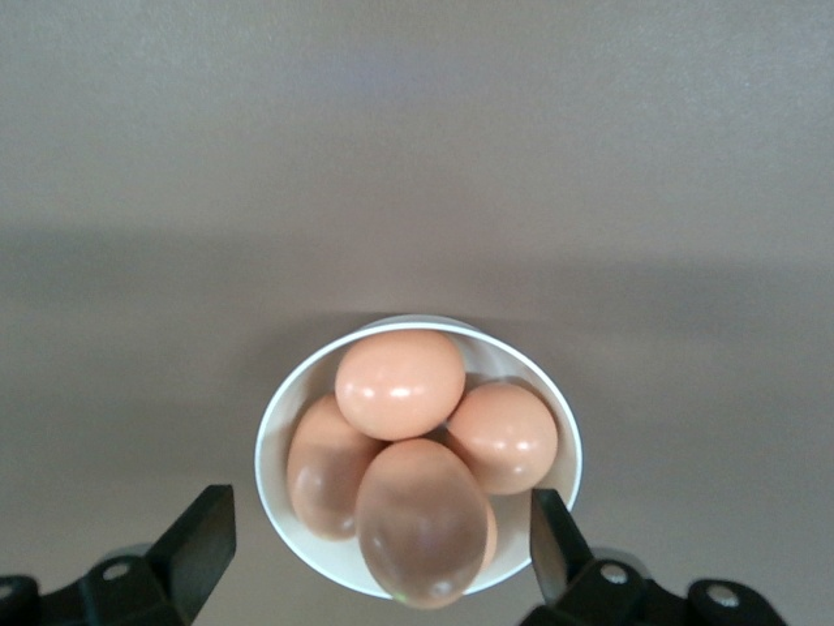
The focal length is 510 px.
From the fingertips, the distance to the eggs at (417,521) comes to 1.2 cm.
